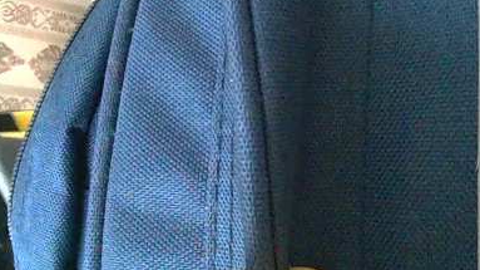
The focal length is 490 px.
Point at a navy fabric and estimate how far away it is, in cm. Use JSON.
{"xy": [258, 111], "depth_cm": 8.5}
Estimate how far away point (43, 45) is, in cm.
75.5
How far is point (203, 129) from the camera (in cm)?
10.2
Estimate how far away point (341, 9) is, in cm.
10.3
